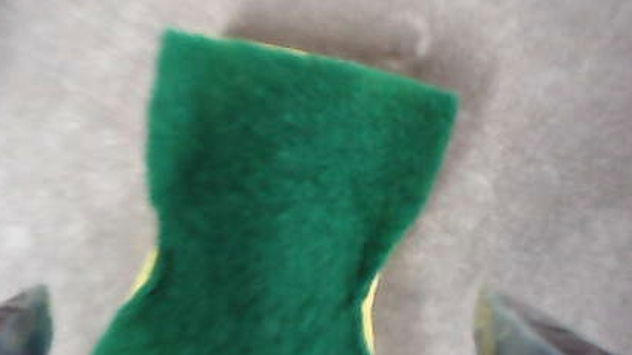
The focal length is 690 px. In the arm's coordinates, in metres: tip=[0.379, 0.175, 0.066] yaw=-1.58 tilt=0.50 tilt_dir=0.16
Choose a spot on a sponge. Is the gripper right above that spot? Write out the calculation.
Sponge: at (292, 162)
Spot straight below the gripper: (269, 300)
Error right in the picture ≈ 0.005 m
Error up in the picture ≈ 0.028 m
Picture right, in the arm's axes = (cos(yaw), sin(yaw)) = (cos(-1.58), sin(-1.58)) = (-0.009, -1.000)
Picture up, in the arm's axes = (-sin(yaw), cos(yaw)) = (1.000, -0.009)
Move = error right * picture right + error up * picture up = 0.005 * (-0.009, -1.000) + 0.028 * (1.000, -0.009) = (0.028, -0.005) m
New position = tip + move = (0.379, 0.175) + (0.028, -0.005) = (0.407, 0.170) m
Distance to move = sqrt(0.028^2 + (-0.005)^2) = 0.028 m
Lined up (within 0.02 m)? 0.028 >= 0.02, so no
